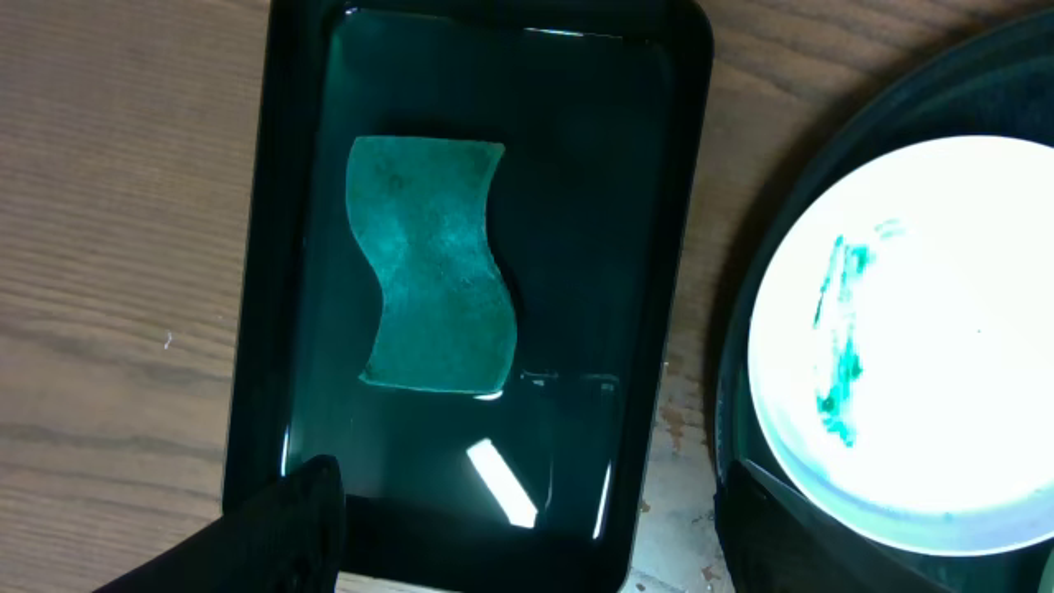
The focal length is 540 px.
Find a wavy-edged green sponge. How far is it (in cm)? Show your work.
Location: (432, 262)
Edge pixels: (422, 137), (440, 393)
Span in the image = sqrt((440 - 422)^2 + (393 - 137)^2) = 257 px
Physical span: about 11.7 cm
Distance = focal length * physical span / span in the image = 540 * 11.7 / 257 = 24.6 cm
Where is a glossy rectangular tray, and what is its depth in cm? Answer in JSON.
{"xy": [282, 247], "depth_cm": 26.1}
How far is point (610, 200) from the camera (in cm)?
26.4
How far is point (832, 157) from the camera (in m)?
0.249
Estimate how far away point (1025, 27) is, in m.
0.238
